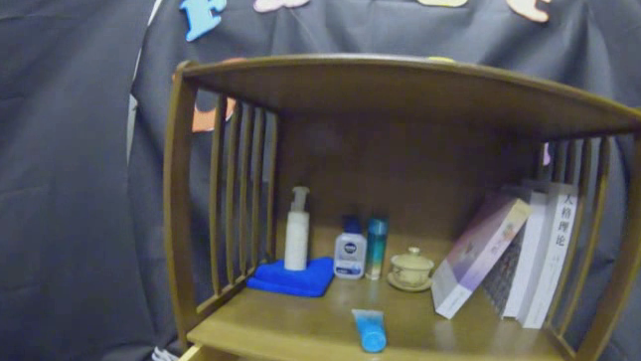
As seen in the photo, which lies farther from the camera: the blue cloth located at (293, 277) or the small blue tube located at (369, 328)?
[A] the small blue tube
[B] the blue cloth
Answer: B
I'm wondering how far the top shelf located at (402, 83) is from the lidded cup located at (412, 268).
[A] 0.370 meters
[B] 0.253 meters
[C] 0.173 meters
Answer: A
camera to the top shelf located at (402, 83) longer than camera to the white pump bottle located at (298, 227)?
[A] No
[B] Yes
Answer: A
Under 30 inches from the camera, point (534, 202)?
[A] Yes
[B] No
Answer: A
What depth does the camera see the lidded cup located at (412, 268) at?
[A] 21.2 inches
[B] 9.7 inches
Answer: A
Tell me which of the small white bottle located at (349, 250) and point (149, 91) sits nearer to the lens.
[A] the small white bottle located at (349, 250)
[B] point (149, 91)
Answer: A
